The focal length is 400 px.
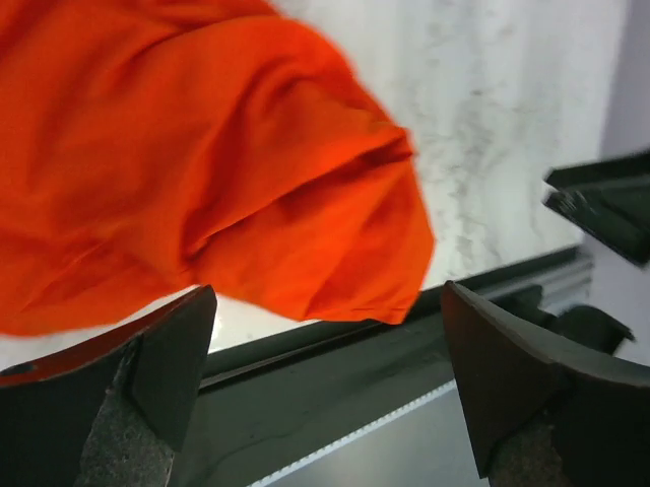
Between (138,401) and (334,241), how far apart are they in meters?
0.237

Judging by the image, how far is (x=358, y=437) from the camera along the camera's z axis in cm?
46.2

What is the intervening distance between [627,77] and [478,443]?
800 millimetres

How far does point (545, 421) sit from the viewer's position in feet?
0.254

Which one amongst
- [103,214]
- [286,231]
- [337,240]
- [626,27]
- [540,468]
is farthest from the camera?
[626,27]

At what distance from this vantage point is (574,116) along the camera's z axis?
59.4 centimetres

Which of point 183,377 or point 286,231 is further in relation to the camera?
point 286,231

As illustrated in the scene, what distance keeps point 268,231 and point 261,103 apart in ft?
0.293

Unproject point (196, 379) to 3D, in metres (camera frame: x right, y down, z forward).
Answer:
(-0.044, 0.044, 0.129)

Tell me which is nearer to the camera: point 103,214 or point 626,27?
point 103,214

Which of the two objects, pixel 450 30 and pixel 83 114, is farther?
pixel 450 30

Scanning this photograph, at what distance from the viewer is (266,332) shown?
1.180 ft

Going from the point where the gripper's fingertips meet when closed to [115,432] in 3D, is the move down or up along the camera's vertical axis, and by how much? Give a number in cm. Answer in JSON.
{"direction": "down", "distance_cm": 2.0}

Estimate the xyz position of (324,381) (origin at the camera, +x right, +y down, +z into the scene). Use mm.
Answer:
(-7, 142, 412)

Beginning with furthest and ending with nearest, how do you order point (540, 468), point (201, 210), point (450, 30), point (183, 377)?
point (450, 30) → point (201, 210) → point (183, 377) → point (540, 468)

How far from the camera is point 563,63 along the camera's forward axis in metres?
0.543

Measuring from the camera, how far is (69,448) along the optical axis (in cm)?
6.8

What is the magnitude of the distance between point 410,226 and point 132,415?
32.2 centimetres

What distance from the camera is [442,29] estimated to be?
399mm

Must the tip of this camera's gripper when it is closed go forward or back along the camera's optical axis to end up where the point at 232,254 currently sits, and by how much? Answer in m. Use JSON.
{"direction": "forward", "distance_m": 0.133}

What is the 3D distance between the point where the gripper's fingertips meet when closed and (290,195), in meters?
0.154

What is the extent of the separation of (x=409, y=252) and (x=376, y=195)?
0.332ft

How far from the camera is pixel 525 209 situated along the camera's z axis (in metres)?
0.573

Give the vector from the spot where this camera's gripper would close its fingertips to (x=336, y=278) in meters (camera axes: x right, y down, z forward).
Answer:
(0.007, 0.012, 0.212)

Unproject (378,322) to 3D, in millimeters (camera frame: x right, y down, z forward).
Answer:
(53, 86, 448)

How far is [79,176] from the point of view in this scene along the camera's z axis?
224mm

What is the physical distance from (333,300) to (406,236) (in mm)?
94
